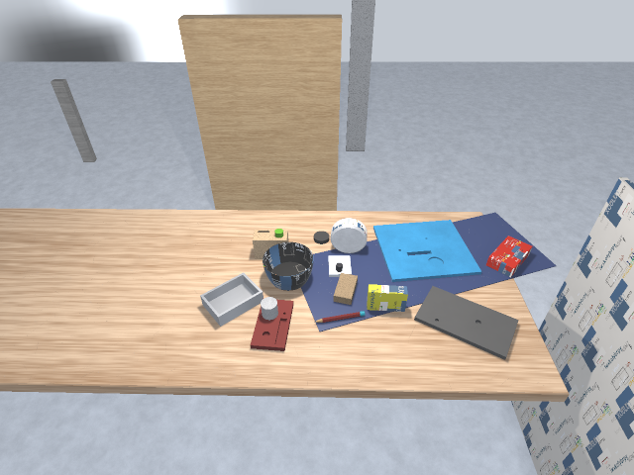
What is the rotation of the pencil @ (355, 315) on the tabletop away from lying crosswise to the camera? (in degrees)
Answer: 12°.
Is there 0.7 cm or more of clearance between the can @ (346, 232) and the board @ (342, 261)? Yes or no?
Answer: Yes.
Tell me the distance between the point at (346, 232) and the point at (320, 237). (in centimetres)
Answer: 9.7 cm.
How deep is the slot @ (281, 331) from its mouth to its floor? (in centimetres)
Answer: 0.7 cm.
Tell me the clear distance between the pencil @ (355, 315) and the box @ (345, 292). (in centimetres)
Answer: 2.6 cm.
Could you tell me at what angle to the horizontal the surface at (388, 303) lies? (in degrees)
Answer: 90°.
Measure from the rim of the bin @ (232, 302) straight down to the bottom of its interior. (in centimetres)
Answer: 2.5 cm.
